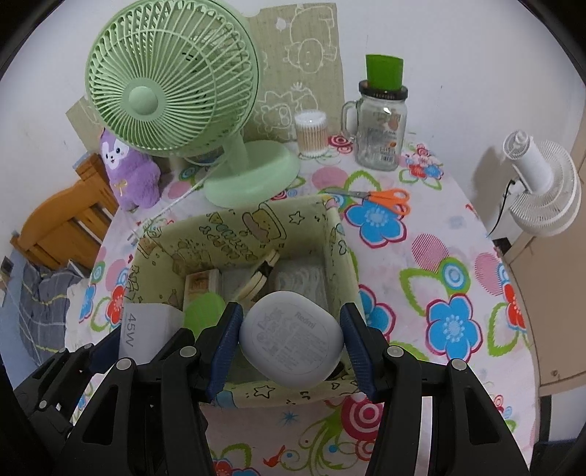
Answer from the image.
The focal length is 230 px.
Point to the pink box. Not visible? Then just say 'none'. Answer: none
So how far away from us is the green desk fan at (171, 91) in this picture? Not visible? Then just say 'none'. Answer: About 0.142 m
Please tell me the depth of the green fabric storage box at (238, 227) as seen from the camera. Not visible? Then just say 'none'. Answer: About 0.205 m
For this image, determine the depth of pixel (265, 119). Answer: About 0.386 m
